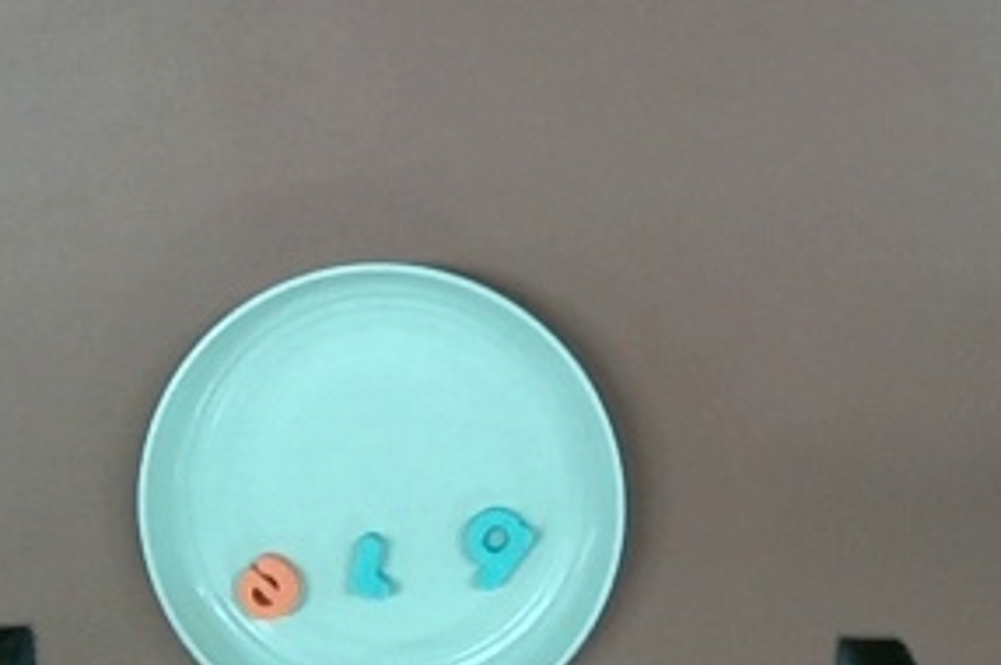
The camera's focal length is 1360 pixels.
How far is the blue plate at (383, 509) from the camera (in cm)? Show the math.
Real size ≈ 19.8 cm
Edge pixels: (141, 504), (624, 504)
Size in the image = 624 − 141 = 483 px
Distance = focal length × real size / size in the image = 1360 × 19.8 / 483 = 55.8 cm
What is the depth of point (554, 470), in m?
0.568
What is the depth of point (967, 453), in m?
0.568
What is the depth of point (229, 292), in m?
0.575
